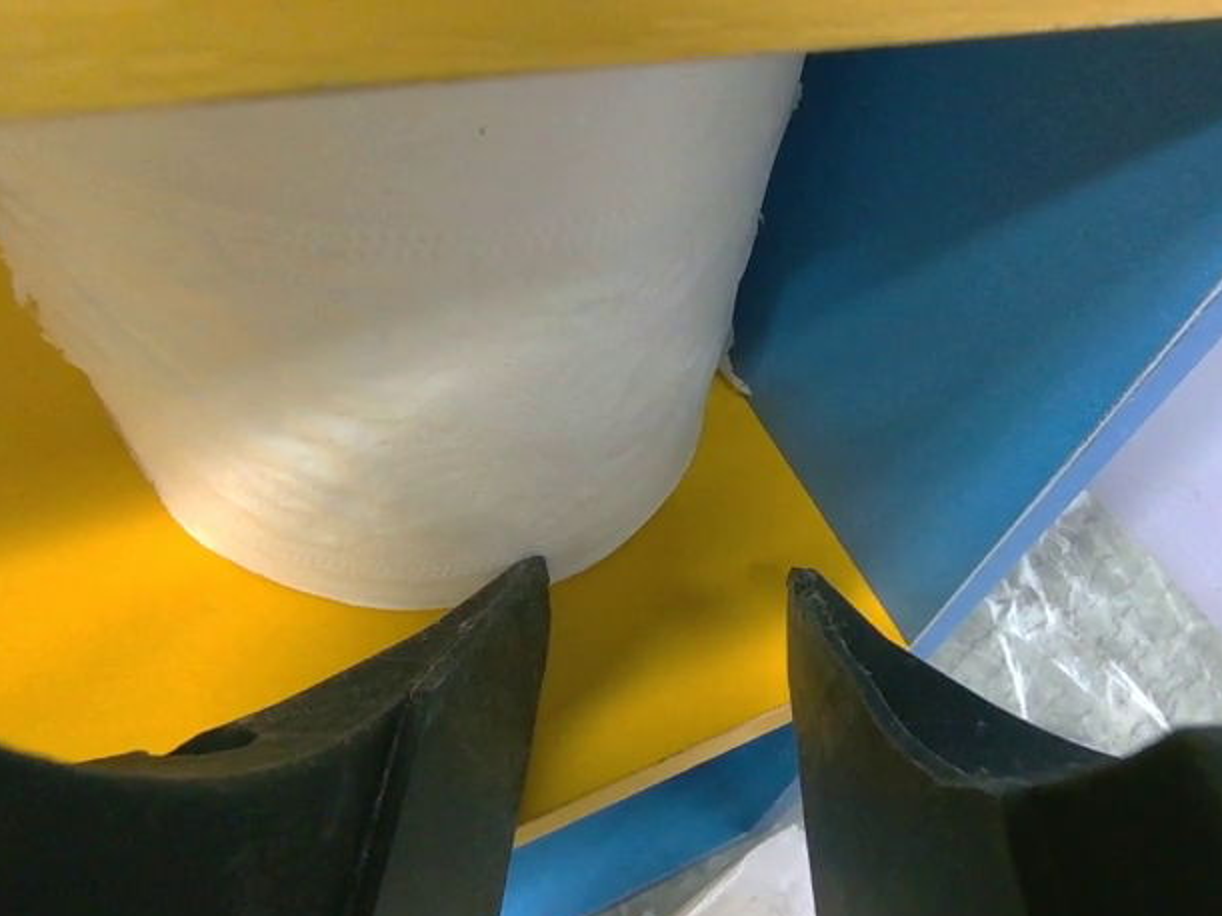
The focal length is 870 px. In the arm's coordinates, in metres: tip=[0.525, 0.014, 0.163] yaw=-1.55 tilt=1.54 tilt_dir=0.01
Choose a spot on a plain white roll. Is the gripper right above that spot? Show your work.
Plain white roll: pixel (393, 361)
Where the gripper would land: (655, 618)
Offset right in the picture ≈ -0.039 m
Offset up in the picture ≈ -0.002 m
Picture right, in the arm's axes = (cos(yaw), sin(yaw)) = (cos(-1.55), sin(-1.55)) = (0.021, -1.000)
Picture up, in the arm's axes = (-sin(yaw), cos(yaw)) = (1.000, 0.021)
Move = offset right × picture right + offset up × picture up = -0.039 × (0.021, -1.000) + (-0.002) × (1.000, 0.021) = (-0.003, 0.039) m
New position = tip + move = (0.525, 0.014) + (-0.003, 0.039) = (0.522, 0.053) m
Length of the move = √((-0.003)² + 0.039²) = 0.039 m
Lined up (within 0.02 m)? 0.039 ≥ 0.02, so no
